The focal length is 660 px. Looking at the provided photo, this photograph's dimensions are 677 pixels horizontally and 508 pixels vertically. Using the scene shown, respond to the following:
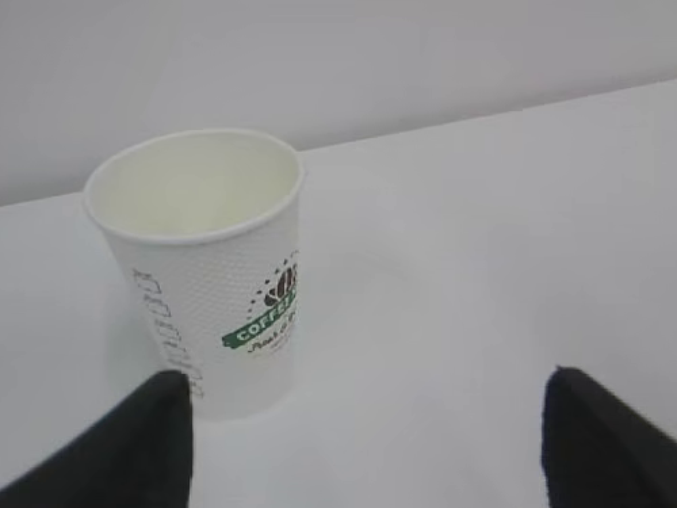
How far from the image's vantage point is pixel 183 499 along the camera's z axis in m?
0.116

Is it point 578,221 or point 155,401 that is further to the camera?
point 578,221

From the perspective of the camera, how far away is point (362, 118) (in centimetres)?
56.4

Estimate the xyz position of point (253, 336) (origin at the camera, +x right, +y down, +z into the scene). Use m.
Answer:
(-0.036, 0.035, 0.284)

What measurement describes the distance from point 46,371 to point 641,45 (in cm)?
56.0

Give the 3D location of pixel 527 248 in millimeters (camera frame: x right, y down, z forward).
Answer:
(118, -3, 414)

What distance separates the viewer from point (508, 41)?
56.1 centimetres

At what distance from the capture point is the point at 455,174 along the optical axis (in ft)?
1.625

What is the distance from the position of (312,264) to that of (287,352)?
0.353 feet

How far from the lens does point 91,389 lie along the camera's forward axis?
13.37 inches

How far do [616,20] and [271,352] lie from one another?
1.530 feet

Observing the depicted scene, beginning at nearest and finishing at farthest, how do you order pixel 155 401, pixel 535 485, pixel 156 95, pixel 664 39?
pixel 155 401 < pixel 535 485 < pixel 156 95 < pixel 664 39

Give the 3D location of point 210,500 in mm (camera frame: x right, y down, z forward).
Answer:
(-54, 104, 285)

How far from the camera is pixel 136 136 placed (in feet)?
1.677

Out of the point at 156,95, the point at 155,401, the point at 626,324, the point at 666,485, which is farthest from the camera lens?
the point at 156,95

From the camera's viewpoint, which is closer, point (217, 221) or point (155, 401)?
point (155, 401)

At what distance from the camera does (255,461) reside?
0.299 metres

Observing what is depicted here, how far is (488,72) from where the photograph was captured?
22.62 inches

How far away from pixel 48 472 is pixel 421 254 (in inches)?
13.51

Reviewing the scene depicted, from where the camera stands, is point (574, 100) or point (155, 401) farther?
point (574, 100)

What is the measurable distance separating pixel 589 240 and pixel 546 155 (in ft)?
0.375

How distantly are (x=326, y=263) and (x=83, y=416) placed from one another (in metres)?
0.162

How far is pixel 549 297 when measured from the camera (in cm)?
37.6
